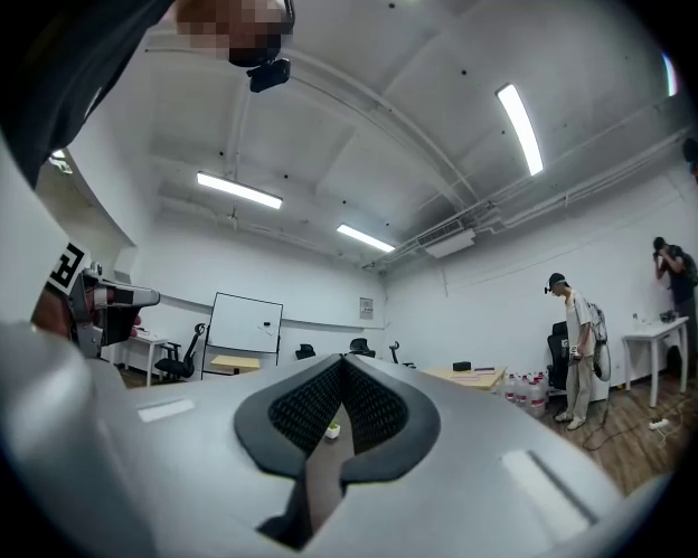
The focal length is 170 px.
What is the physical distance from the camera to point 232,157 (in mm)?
1870

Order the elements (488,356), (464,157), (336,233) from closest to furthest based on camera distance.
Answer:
(464,157) < (488,356) < (336,233)

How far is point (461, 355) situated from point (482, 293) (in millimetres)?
1242

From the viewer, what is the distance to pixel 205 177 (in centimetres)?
153.1

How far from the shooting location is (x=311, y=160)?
2.138 metres

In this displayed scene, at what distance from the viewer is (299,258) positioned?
370.3 cm

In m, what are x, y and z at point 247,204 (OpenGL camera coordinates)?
(-1.927, 1.427, -2.757)

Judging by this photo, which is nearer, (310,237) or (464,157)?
(464,157)

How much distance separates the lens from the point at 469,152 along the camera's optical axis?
6.021 feet

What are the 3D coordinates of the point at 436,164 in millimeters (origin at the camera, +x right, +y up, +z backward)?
(1348, 1732, -2109)

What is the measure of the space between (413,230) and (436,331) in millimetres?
2277

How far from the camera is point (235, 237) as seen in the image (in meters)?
2.985

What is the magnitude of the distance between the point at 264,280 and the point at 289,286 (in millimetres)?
524

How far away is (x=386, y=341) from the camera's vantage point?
443.9cm

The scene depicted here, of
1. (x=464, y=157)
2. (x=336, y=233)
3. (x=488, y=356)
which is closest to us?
(x=464, y=157)

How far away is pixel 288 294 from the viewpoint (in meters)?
3.361

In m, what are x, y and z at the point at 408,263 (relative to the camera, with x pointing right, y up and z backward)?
(1.611, 0.419, -4.387)

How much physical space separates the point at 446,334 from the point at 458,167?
310.5cm

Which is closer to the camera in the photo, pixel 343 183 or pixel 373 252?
pixel 343 183

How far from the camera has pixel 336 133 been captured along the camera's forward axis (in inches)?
70.28

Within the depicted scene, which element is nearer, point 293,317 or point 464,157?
point 464,157

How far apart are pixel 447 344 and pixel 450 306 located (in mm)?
785

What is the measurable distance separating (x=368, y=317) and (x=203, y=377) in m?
3.844
